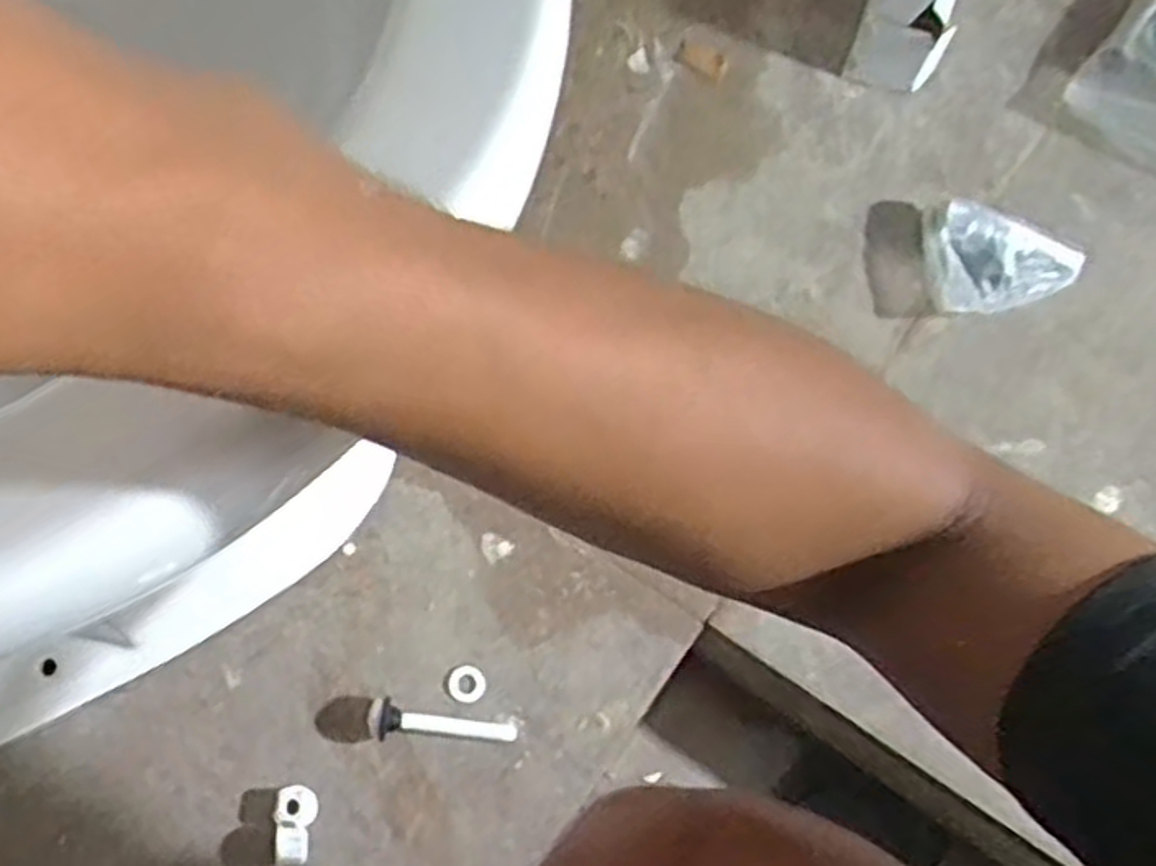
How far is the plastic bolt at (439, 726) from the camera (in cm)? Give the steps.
Endpoints: (366, 721), (516, 725)
Actual size ~ 8.5 cm
Apparent size = sqrt((516 - 366)**2 + (725 - 721)**2) = 150 px
Focal length ~ 1010 px
Depth = focal length * actual size / apparent size = 1010 * 8.5 / 150 = 57.2 cm
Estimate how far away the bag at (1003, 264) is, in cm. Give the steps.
Endpoints: (921, 258), (1086, 258)
Actual size ~ 10.2 cm
Apparent size = 1086 - 921 = 165 px
Depth = focal length * actual size / apparent size = 1010 * 10.2 / 165 = 62.4 cm
